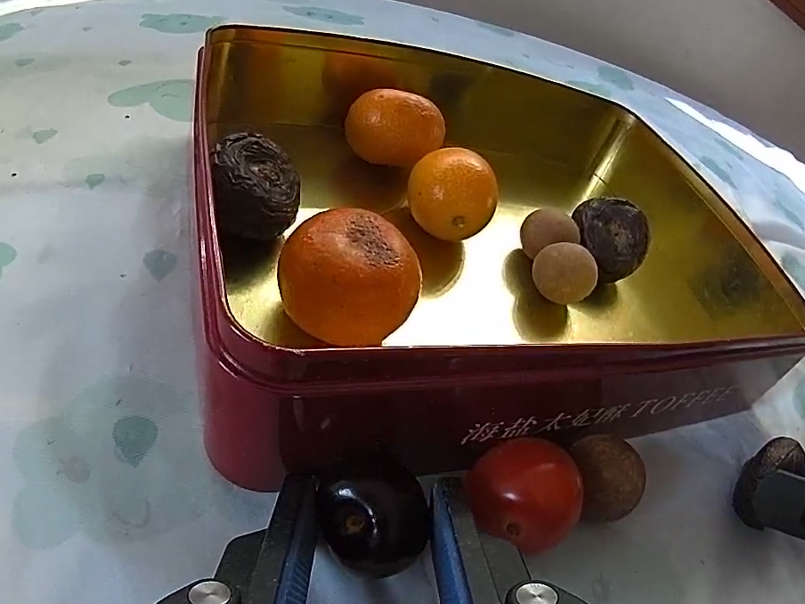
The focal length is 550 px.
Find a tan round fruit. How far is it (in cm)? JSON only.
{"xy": [564, 270], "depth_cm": 19.3}
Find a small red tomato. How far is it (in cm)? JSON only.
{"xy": [524, 486], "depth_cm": 11.8}
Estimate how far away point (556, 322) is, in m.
0.201
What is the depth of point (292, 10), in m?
0.370
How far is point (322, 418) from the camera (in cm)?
10.6
